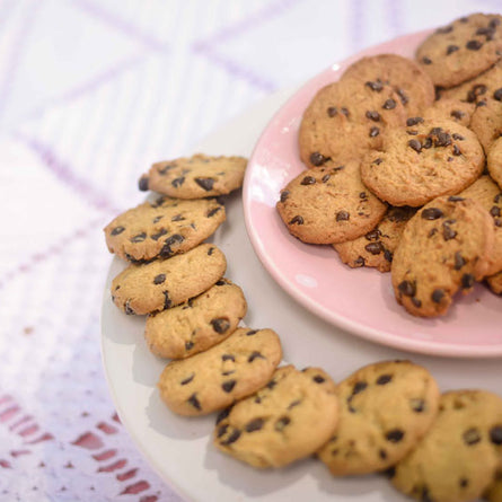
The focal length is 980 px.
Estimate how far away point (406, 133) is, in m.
0.456
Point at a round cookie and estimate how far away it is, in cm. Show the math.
Pixel: (280, 419)
Opposite edges: (220, 450), (334, 390)
Span in pixels = √((334 − 220)² + (450 − 390)²) = 129 px
Physical span ≈ 5.2 cm
Depth = focal length × physical span / span in pixels = 980 × 5.2 / 129 = 39.5 cm
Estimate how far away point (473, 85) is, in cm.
47.3
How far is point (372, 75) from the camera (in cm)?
48.5
